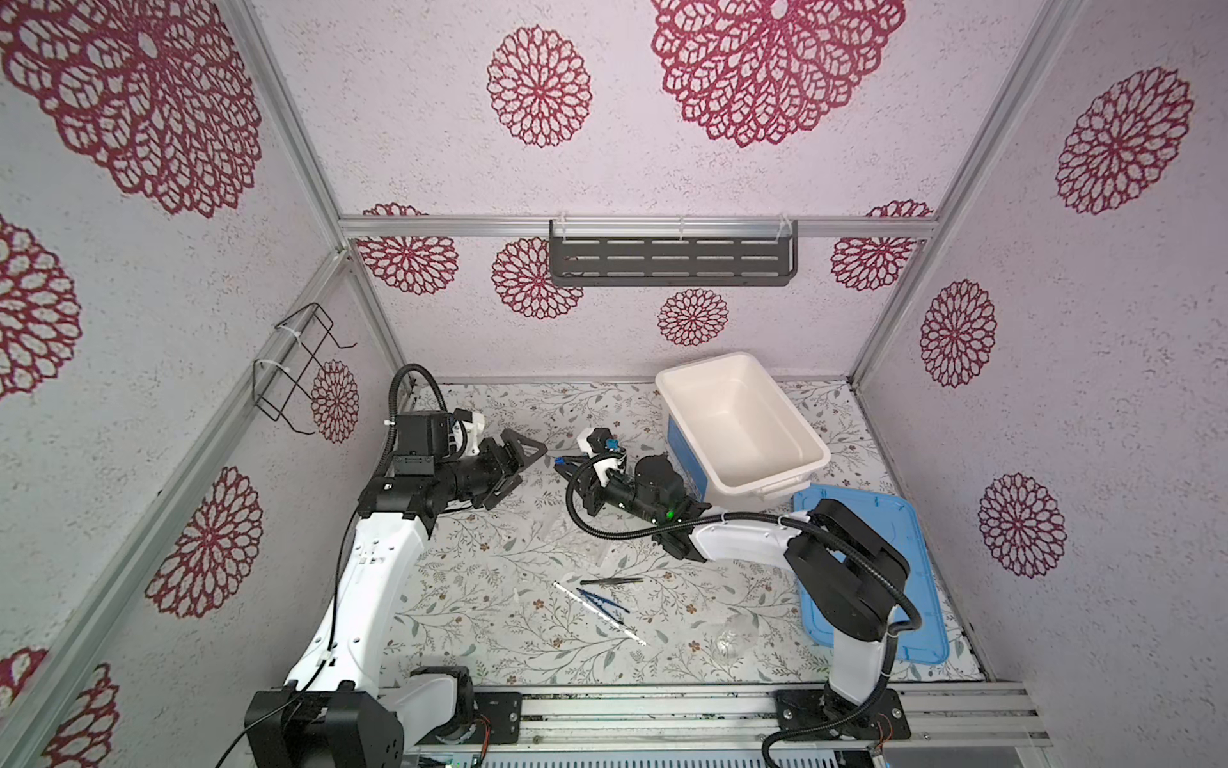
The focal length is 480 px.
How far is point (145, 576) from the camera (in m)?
0.541
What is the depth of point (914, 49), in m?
0.746
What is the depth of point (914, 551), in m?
0.937
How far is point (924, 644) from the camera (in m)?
0.823
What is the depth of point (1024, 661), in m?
0.785
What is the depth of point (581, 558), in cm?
93.5
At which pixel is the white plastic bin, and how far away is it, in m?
(742, 443), 1.117 m
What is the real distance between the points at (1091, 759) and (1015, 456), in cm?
44.2
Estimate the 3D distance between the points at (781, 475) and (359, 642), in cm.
68.7
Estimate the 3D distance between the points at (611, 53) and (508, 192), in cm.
29.2
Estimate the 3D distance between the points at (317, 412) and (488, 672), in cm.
58.1
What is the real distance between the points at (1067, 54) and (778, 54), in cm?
41.9
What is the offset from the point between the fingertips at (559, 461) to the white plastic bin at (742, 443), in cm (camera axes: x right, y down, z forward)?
39.5, -2.1, 29.5
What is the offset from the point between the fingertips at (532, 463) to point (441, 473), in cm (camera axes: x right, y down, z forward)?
-9.5, 0.2, -14.7
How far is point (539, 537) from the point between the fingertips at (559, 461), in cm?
22.1
